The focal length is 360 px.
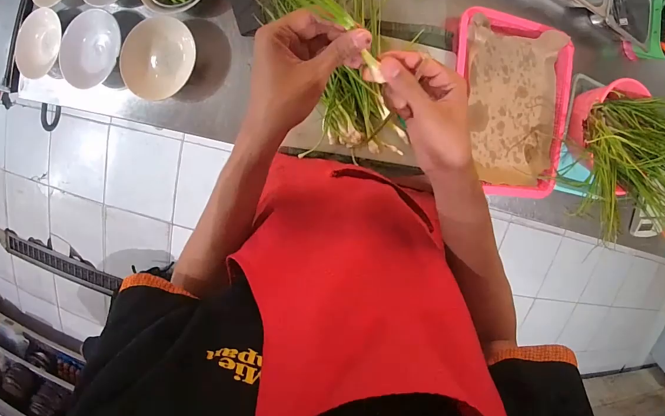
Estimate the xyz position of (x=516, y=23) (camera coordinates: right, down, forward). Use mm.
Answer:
(342, -343, 548)

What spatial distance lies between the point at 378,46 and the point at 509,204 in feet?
1.440

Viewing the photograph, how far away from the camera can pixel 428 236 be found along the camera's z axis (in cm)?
41.1

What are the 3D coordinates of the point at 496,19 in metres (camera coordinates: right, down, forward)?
(0.297, -0.343, 0.547)

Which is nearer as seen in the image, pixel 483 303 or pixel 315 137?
pixel 483 303

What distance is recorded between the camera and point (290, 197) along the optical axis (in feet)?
1.329

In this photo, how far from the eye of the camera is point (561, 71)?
1.932 ft

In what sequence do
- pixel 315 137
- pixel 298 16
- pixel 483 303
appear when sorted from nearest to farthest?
pixel 298 16 < pixel 483 303 < pixel 315 137

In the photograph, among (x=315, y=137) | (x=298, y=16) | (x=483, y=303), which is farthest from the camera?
(x=315, y=137)

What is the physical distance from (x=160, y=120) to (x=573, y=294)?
239.5 centimetres

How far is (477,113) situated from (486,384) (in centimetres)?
53.7

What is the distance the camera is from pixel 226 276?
14.89 inches

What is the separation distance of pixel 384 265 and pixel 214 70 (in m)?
0.514

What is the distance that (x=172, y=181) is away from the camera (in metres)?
1.572

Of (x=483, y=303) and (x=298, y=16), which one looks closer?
(x=298, y=16)

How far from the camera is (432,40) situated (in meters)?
0.606

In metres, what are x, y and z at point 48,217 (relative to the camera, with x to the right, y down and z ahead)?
(-1.627, 0.070, 1.603)

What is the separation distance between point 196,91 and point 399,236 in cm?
48.5

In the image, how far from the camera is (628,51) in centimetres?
60.3

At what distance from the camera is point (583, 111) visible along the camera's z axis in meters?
0.584

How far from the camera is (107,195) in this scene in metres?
1.577

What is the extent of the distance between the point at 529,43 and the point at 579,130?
8.01 inches
